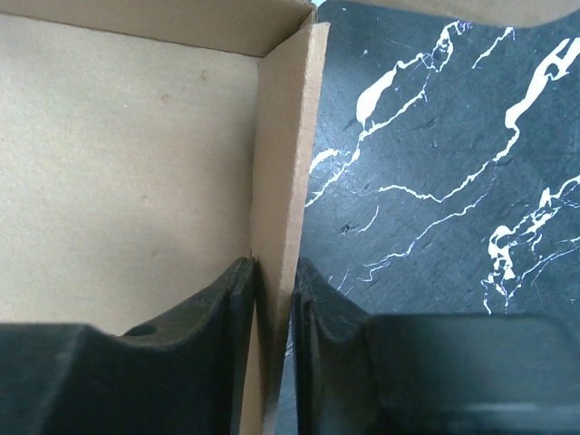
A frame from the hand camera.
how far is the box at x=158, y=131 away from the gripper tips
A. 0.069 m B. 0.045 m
A
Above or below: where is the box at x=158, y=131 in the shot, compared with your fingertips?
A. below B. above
B
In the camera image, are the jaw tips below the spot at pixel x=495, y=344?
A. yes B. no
B
